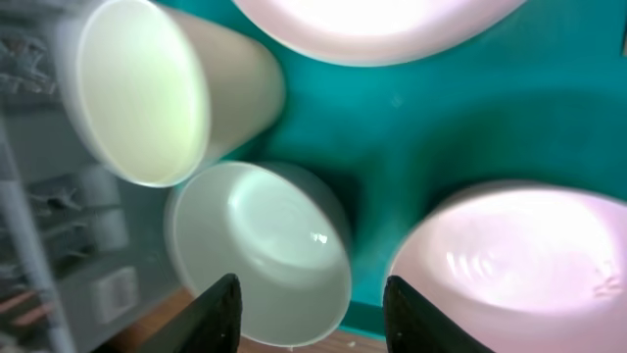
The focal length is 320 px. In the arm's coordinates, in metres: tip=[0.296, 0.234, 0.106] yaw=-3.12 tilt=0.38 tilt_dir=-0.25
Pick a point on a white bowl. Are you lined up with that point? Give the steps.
White bowl: at (262, 231)
Spot straight below the gripper: (376, 179)
Gap right in the picture ~ -0.079 m
Gap up in the picture ~ -0.050 m
Picture right, in the arm's axes = (cos(yaw), sin(yaw)) = (cos(-3.12), sin(-3.12)) = (-1.000, -0.022)
Picture up, in the arm's axes = (-sin(yaw), cos(yaw)) = (0.022, -1.000)
Move = gap right * picture right + gap up * picture up = -0.079 * (-1.000, -0.022) + (-0.050) * (0.022, -1.000) = (0.078, 0.052) m
Goal = tip + move = (0.296, 0.234) + (0.078, 0.052) = (0.374, 0.286) m
Distance to move = sqrt(0.078**2 + 0.052**2) = 0.094 m
Lined up (within 0.02 m)? 0.094 >= 0.02, so no
